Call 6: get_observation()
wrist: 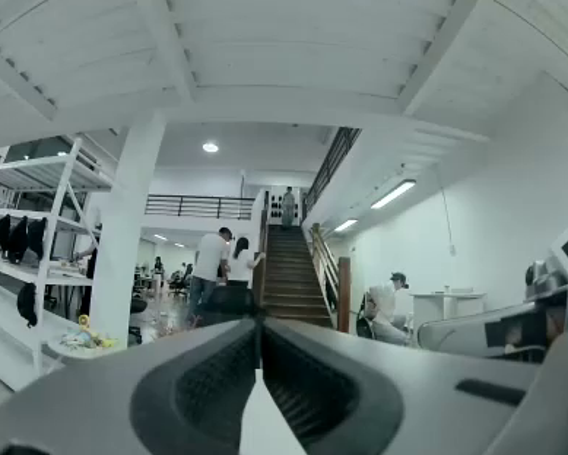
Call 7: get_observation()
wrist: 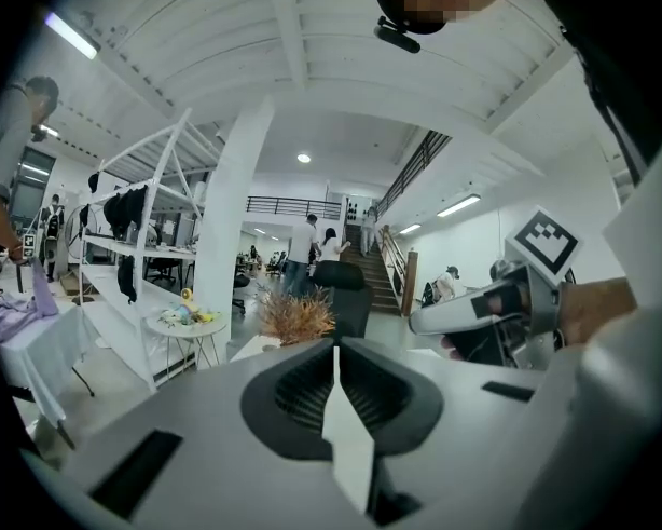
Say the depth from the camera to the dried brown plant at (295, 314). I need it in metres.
About 0.41 m.
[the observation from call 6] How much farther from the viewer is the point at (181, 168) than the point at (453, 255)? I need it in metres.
About 4.58 m.
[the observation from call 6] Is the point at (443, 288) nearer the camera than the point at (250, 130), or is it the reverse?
The point at (443, 288).
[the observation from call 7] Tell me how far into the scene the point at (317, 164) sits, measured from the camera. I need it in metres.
About 6.25 m.
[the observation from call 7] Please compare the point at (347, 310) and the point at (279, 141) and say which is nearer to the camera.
The point at (347, 310).
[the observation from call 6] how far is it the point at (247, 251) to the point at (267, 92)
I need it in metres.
About 2.20 m.
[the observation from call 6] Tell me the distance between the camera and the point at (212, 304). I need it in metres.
About 1.37 m.
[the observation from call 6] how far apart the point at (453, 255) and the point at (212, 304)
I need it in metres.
About 2.97 m.
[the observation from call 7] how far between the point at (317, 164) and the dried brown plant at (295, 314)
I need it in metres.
About 7.33 m.
